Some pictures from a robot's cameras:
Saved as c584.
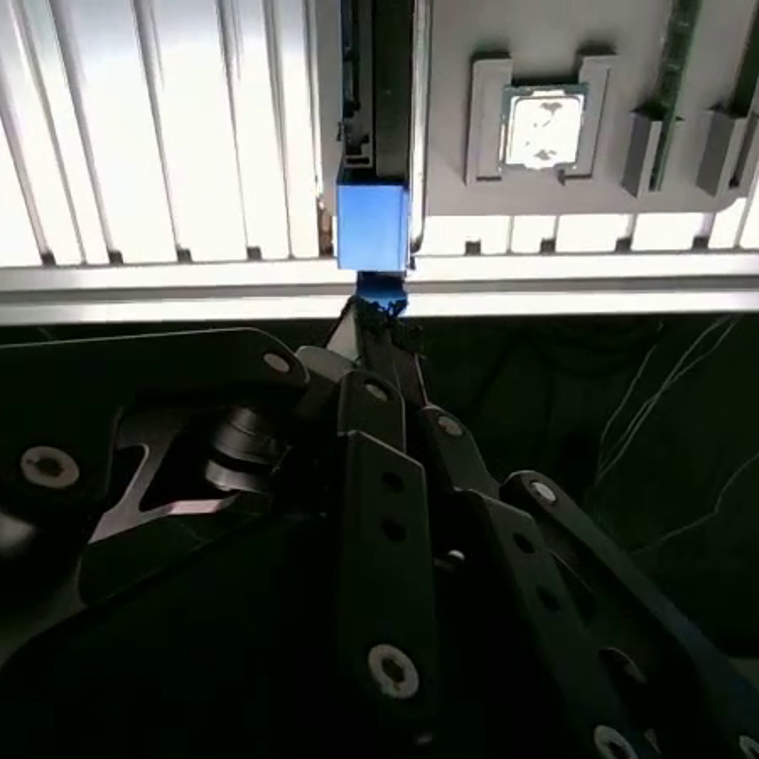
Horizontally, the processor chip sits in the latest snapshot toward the right.
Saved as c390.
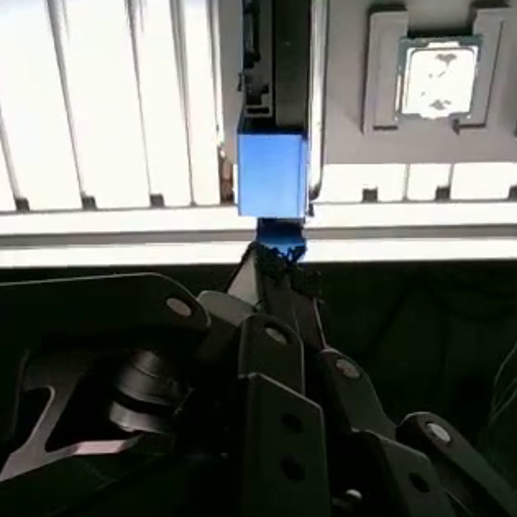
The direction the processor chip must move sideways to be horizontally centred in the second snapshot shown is left.
